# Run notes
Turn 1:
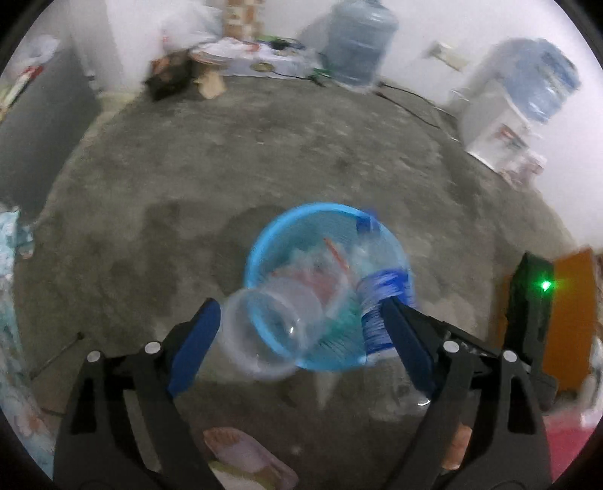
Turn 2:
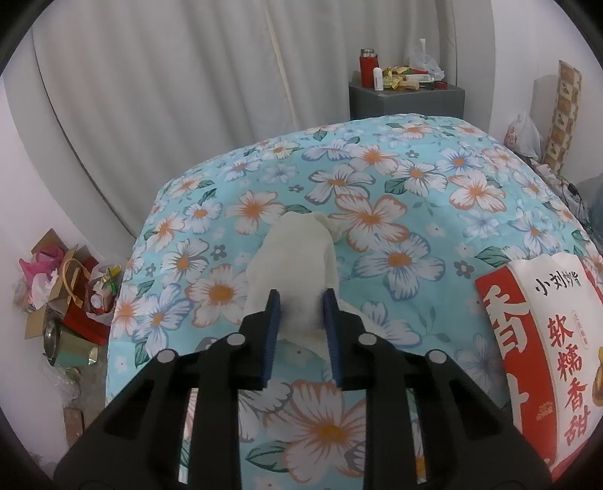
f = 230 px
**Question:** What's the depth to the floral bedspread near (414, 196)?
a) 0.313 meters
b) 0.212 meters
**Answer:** b

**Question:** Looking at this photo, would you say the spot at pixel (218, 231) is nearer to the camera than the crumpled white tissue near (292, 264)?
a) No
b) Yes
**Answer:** a

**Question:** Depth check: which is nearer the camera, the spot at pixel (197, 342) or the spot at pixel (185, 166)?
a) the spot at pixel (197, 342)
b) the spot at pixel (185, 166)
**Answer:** a

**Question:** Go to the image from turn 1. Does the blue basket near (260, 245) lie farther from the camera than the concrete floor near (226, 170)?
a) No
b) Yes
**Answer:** a

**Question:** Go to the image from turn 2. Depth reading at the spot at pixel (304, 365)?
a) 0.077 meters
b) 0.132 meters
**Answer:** b

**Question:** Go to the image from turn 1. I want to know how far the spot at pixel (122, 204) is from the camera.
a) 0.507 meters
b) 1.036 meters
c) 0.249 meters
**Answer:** a

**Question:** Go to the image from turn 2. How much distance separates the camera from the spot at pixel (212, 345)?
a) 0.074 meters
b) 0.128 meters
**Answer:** a

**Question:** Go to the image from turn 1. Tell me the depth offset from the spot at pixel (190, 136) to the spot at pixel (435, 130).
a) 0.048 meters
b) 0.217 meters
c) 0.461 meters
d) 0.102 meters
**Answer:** b

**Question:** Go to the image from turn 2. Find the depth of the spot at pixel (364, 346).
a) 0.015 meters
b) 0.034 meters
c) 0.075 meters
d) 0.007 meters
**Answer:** c

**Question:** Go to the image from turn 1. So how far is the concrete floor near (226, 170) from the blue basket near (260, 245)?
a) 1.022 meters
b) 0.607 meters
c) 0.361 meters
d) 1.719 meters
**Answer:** c

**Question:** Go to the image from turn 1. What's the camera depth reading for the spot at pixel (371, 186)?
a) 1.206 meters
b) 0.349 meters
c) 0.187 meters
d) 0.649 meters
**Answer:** d

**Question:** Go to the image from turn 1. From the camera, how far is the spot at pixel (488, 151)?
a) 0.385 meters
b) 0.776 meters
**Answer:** b

